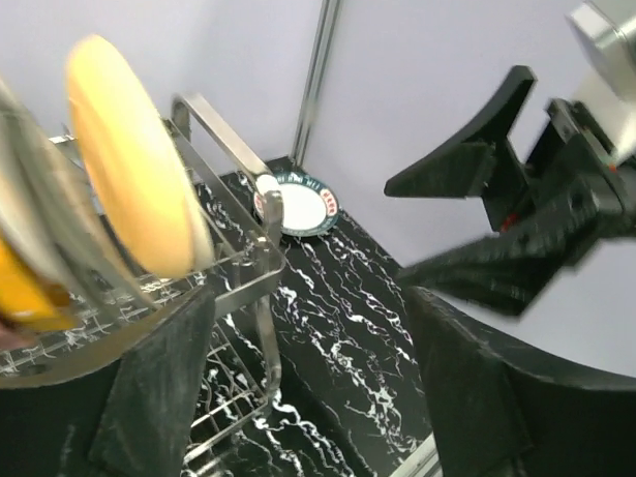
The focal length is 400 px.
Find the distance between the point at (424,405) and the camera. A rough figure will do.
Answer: 27 inches
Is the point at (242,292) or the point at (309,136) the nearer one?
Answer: the point at (242,292)
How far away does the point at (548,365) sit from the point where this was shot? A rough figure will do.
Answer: 3 inches
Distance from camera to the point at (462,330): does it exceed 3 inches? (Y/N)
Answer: Y
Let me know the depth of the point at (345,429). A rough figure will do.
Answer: 25 inches
